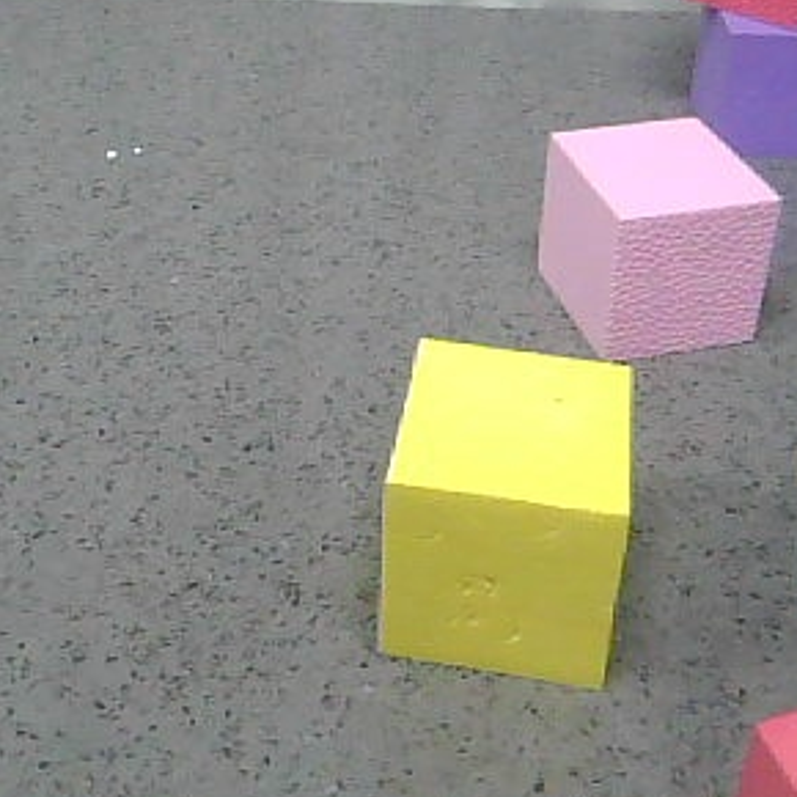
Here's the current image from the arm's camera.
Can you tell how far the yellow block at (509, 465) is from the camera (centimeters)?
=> 33.4 centimeters
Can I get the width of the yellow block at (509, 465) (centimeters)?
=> 5.8 centimeters
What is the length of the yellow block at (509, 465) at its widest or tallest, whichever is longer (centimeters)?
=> 8.2 centimeters
